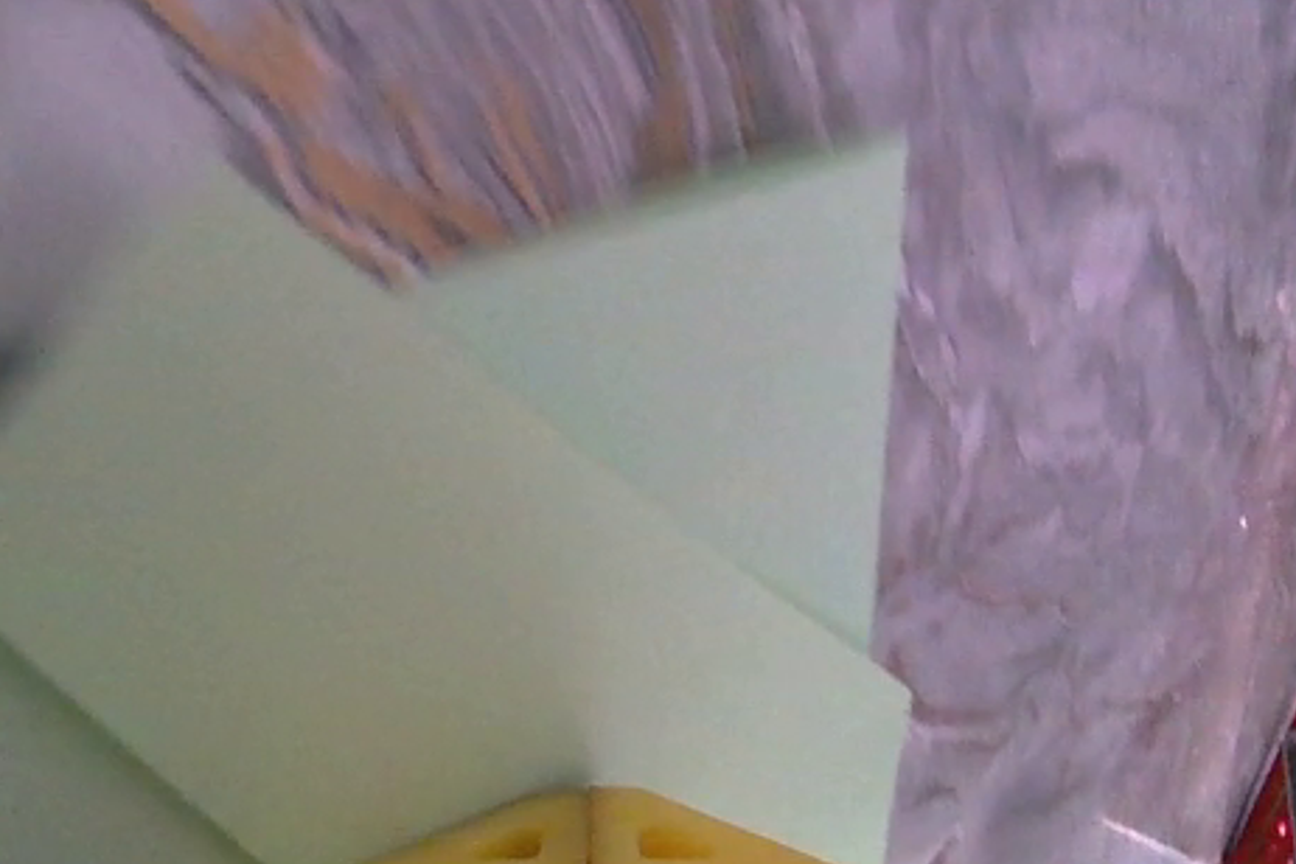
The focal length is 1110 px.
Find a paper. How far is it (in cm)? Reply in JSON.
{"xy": [281, 540], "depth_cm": 6.6}
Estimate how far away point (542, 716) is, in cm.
8.7
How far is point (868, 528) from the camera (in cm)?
11.4
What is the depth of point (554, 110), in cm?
7.2
